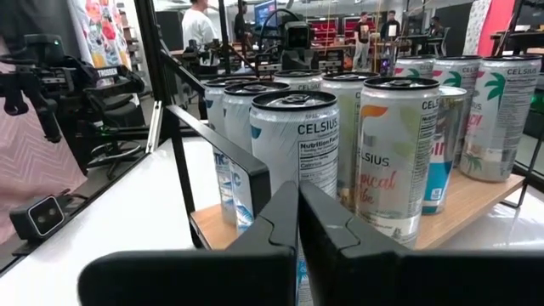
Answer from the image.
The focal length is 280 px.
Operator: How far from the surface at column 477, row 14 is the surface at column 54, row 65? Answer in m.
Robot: 4.623 m.
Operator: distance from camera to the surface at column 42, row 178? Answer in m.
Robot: 2.126 m.
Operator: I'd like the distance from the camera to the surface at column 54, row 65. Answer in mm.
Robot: 743 mm.
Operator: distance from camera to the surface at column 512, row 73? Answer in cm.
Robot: 32.7 cm.
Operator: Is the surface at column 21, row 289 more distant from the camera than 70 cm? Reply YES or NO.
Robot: NO.
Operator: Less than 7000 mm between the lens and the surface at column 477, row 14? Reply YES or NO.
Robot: YES.
